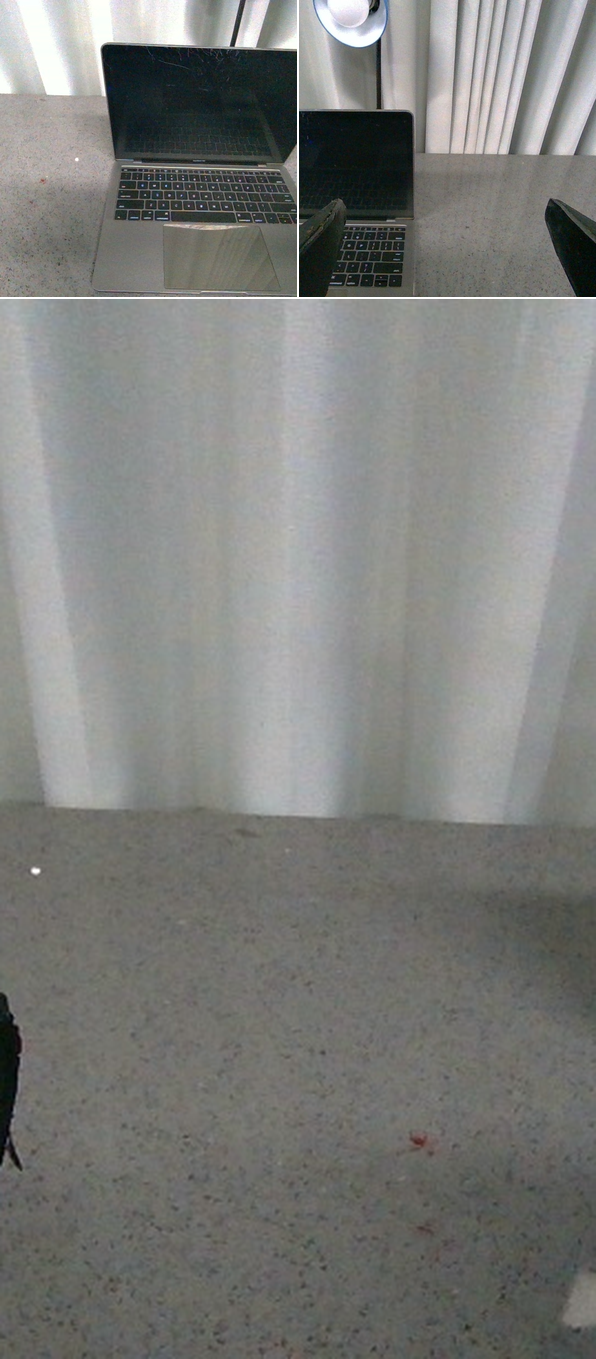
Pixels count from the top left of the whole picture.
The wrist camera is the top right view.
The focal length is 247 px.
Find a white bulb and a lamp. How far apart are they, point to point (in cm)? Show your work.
White bulb: at (349, 9), depth ~ 35.1 cm
Lamp: at (350, 22), depth ~ 35.9 cm
Difference across the image ~ 1.3 cm
Depth difference = 35.9 - 35.1 = 0.8 cm
Total distance = sqrt(difference across the image**2 + depth difference**2) = sqrt(1.3**2 + 0.8**2) = 1.5 cm
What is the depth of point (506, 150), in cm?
63.8
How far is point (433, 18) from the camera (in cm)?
47.7
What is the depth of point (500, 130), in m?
0.600
